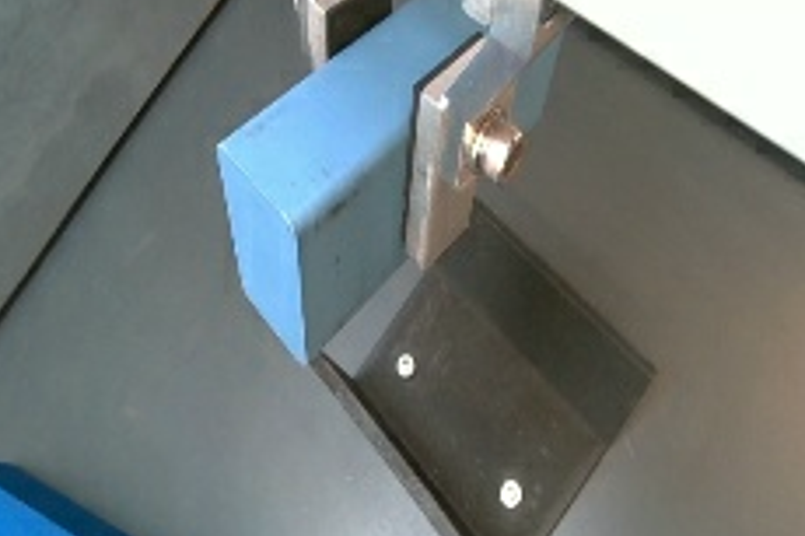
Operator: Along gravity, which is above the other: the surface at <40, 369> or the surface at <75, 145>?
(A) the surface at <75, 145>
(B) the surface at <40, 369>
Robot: (A) the surface at <75, 145>
